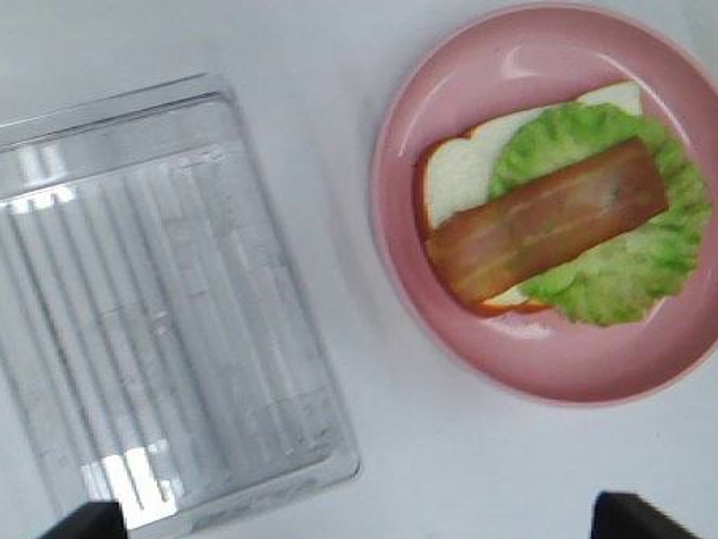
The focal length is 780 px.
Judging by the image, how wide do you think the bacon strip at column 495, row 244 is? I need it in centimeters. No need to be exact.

roughly 4 centimeters

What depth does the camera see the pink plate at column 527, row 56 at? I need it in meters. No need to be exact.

roughly 0.42 meters

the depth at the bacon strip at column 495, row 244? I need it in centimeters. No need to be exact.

roughly 38 centimeters

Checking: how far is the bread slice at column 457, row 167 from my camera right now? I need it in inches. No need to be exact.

roughly 16 inches

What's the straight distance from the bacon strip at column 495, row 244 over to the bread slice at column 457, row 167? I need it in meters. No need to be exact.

roughly 0.05 meters

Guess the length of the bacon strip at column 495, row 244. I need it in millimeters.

roughly 123 millimeters

